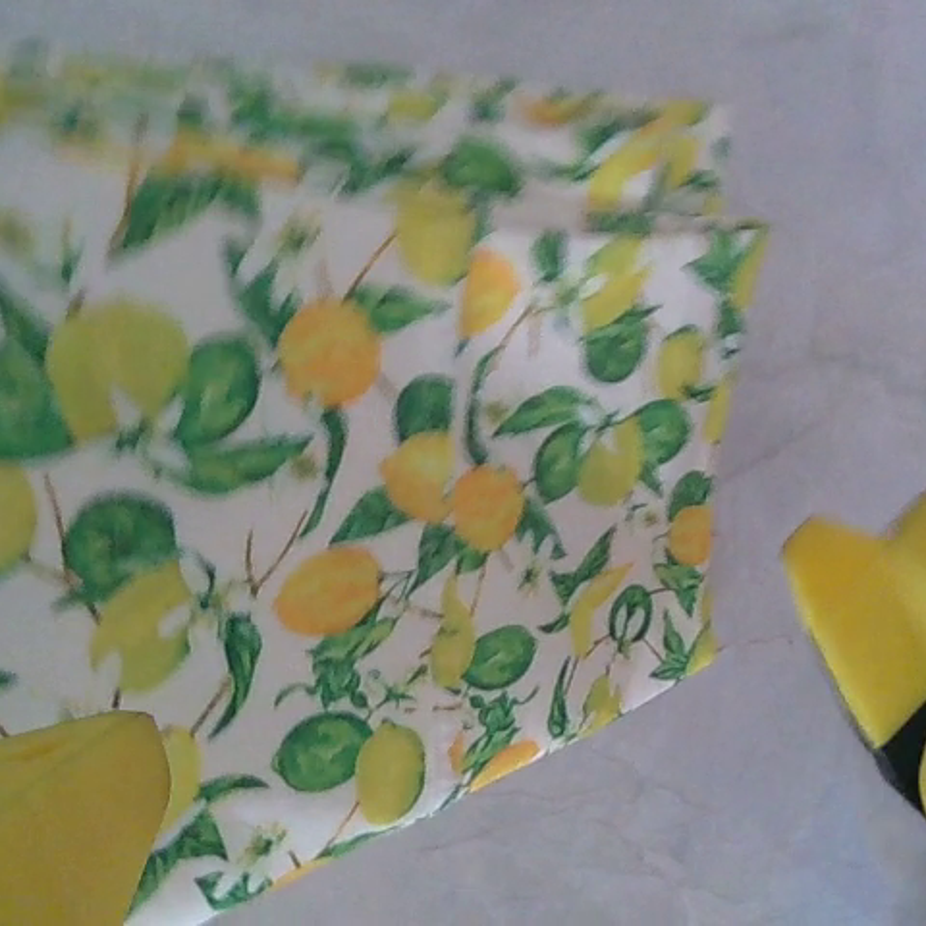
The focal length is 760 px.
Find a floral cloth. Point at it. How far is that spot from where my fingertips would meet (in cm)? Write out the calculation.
Where the fingertips would meet: pixel (543, 752), depth ≈ 9.3 cm
Floral cloth: pixel (330, 400), depth ≈ 15.8 cm
Ahead = object depth − fingertip depth = 15.8 − 9.3 = 6.5 cm
Right of the fingertips ≈ -4.4 cm
Down from the fingertips ≈ -4.9 cm
Straight-line distance = √(ahead² + right² + down²) = √(6.5² + (-4.4)² + (-4.9)²) = 9.3 cm
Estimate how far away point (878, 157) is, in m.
0.284
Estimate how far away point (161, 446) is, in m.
0.139
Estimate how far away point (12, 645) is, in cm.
13.0
